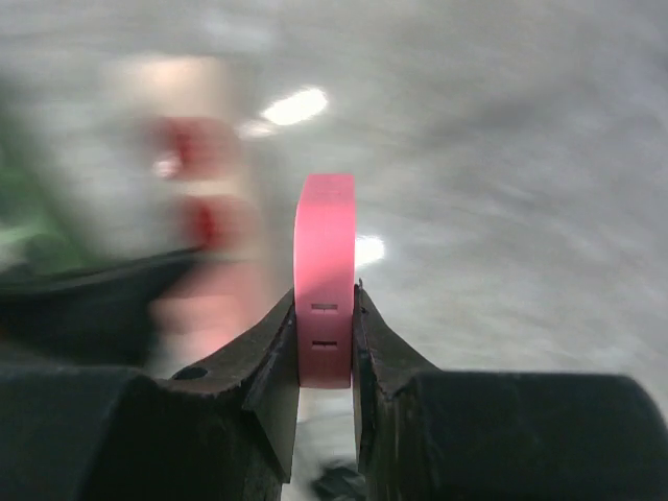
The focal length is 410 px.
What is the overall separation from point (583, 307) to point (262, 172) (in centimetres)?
21.2

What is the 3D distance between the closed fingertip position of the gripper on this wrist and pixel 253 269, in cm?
14.0

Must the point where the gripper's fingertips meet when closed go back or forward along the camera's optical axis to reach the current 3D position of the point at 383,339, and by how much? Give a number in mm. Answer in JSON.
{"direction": "back", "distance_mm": 52}

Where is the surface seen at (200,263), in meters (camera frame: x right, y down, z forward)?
(-0.097, 0.010, 0.282)

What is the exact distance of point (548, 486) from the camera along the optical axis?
29 mm

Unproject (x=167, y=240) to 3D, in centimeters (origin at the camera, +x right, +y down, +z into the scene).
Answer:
(-11.9, -0.5, 28.1)

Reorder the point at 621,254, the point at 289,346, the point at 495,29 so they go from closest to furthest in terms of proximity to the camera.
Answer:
1. the point at 289,346
2. the point at 495,29
3. the point at 621,254

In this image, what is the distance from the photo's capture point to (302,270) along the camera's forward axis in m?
0.114

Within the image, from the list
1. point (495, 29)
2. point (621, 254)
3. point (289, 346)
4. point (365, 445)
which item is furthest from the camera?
point (621, 254)

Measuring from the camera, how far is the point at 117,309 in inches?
8.46

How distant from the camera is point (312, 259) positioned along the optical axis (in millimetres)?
114

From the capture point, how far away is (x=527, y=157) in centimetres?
22.0

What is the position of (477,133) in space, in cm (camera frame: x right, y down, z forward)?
(7.3, -6.2, 22.0)

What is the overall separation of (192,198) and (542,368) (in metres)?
0.254

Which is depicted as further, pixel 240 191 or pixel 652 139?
pixel 240 191

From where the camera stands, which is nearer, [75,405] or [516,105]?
[75,405]

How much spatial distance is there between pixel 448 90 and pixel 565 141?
67mm

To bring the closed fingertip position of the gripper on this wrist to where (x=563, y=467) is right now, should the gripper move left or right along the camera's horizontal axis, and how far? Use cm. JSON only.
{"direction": "right", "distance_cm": 2.1}

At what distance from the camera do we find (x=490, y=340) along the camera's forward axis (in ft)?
0.875

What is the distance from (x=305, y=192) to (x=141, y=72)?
0.178 m

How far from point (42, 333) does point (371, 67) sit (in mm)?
209

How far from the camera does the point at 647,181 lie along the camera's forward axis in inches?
8.44

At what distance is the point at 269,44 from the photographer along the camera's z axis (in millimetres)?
221

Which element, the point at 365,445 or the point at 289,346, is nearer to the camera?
the point at 365,445

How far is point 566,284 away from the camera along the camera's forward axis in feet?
0.799

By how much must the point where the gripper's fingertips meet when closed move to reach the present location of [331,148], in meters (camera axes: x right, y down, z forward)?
(-0.001, -0.076, 0.088)

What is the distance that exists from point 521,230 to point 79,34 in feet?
0.921
